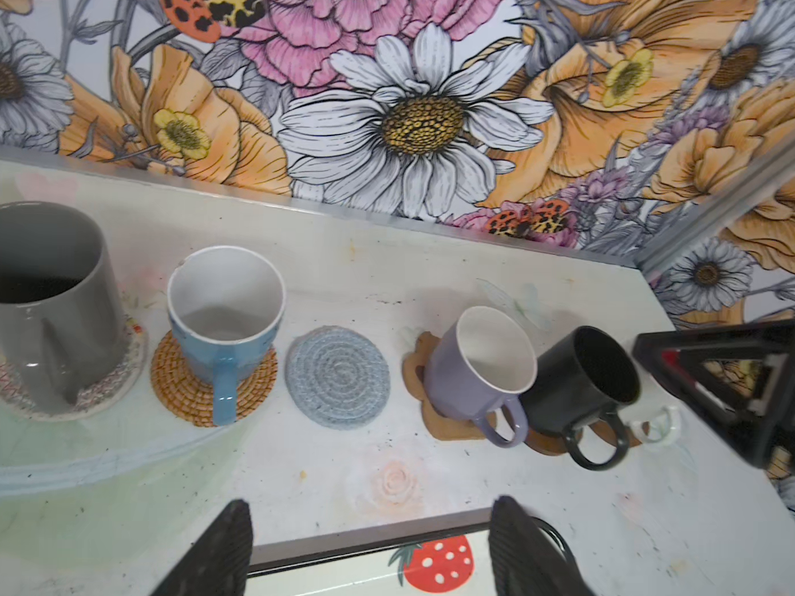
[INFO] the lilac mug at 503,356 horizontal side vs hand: right
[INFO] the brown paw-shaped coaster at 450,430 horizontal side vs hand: right
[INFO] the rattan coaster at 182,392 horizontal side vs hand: left
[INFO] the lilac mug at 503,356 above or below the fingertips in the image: above
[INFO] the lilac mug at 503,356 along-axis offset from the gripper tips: 27.8 centimetres
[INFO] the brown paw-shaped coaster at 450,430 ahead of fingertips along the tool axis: 24.4 centimetres
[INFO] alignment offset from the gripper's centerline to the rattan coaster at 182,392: left: 16.2 centimetres / down: 12.8 centimetres
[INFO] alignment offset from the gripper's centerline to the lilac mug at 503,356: right: 14.2 centimetres / down: 14.2 centimetres
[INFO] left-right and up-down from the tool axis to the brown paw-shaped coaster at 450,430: right: 8.4 centimetres / down: 20.6 centimetres
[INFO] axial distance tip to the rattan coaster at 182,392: 20.8 centimetres
